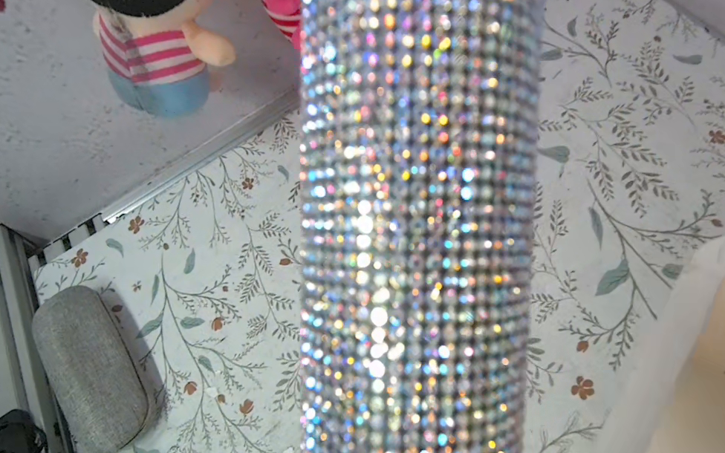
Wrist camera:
[INFO] distance camera to the spot at (466,82): 62 millimetres.
[INFO] Distance (the spot at (128,343), the spot at (315,393)): 477 millimetres.
[INFO] the spot at (315,393) distance to camera: 67 millimetres.
[INFO] measured depth of the spot at (653,49): 502 millimetres.
